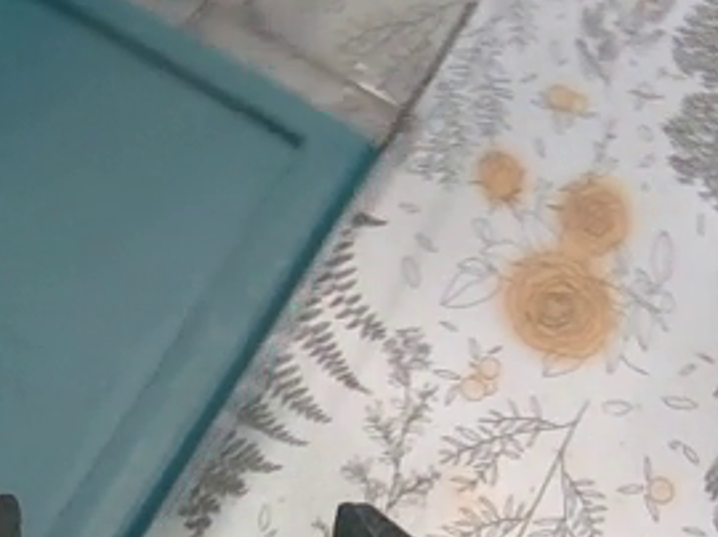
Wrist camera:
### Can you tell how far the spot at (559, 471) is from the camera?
Approx. 0.389 m.

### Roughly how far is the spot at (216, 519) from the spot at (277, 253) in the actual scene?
Approx. 0.166 m.

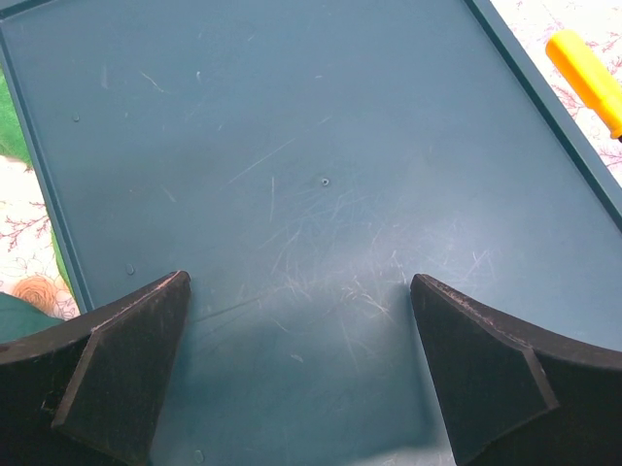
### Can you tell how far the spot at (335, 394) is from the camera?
Approx. 0.150 m.

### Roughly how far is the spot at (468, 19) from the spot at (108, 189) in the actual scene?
Approx. 0.193 m.

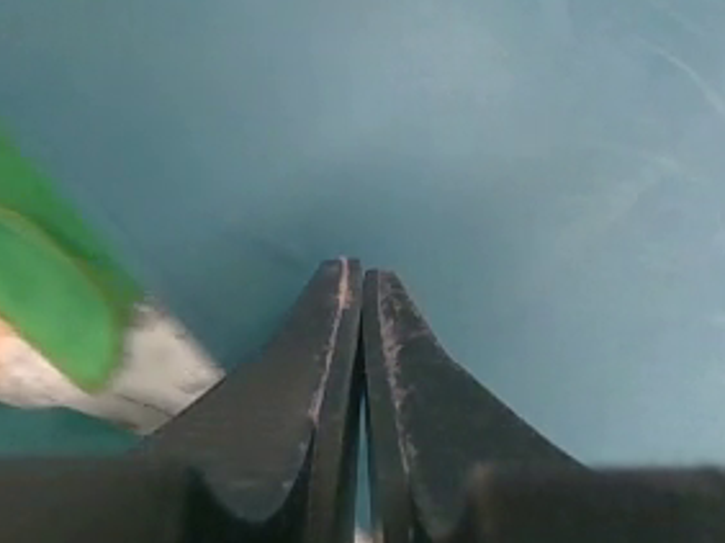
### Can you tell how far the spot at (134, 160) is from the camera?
Approx. 0.187 m.

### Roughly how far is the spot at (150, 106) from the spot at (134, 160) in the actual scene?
Approx. 0.010 m.

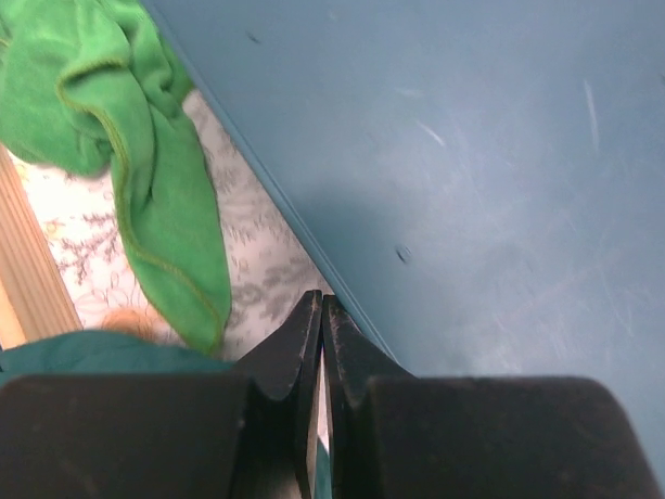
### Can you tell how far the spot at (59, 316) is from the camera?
Approx. 0.279 m.

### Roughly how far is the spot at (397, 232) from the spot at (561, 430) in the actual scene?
Approx. 0.101 m.

